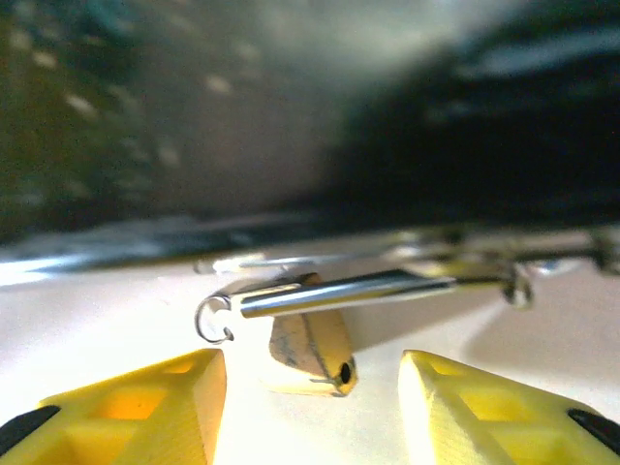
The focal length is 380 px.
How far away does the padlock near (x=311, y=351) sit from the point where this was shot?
10.4 centimetres.
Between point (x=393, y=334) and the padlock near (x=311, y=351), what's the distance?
2.3 centimetres.
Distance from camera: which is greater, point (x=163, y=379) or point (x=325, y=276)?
Point (x=325, y=276).
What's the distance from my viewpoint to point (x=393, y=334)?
10.3 centimetres.
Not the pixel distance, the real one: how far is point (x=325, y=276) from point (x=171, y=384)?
5.1 centimetres.
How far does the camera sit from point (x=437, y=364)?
8.2 centimetres.
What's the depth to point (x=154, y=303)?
12.9 centimetres.
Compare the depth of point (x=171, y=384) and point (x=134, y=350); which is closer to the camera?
Point (x=171, y=384).
